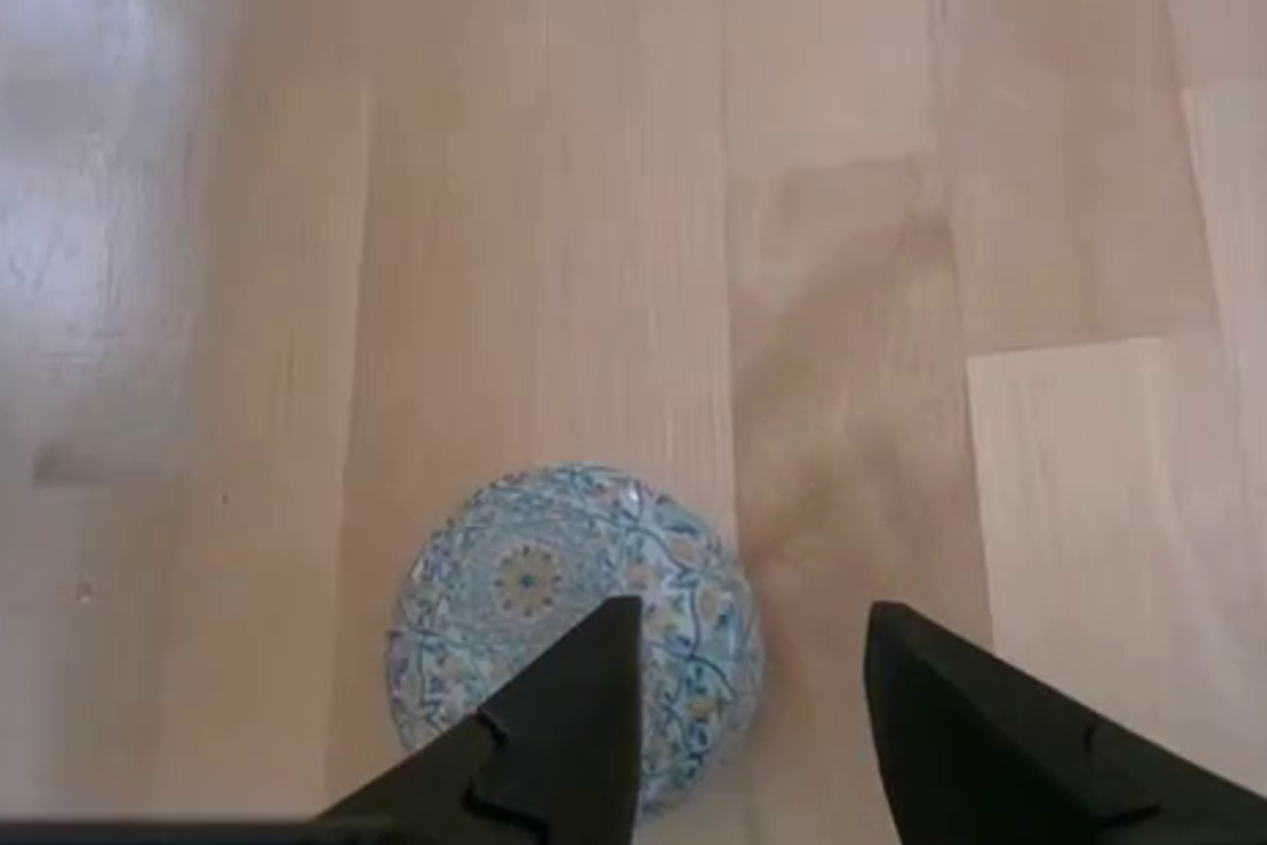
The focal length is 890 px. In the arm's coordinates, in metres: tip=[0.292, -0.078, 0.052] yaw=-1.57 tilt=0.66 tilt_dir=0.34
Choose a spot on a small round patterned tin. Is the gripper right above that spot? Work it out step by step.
Small round patterned tin: pixel (566, 536)
Where the gripper would land: (823, 670)
Error right in the picture ≈ -0.037 m
Error up in the picture ≈ 0.019 m
Picture right, in the arm's axes = (cos(yaw), sin(yaw)) = (cos(-1.57), sin(-1.57)) = (0.001, -1.000)
Picture up, in the arm's axes = (-sin(yaw), cos(yaw)) = (1.000, 0.001)
Move = error right × picture right + error up × picture up = -0.037 × (0.001, -1.000) + 0.019 × (1.000, 0.001) = (0.019, 0.037) m
Target = tip + move = (0.292, -0.078) + (0.019, 0.037) = (0.311, -0.041) m
Distance to move = √(0.019² + 0.037²) = 0.042 m
Lined up (within 0.02 m)? 0.042 ≥ 0.02, so no
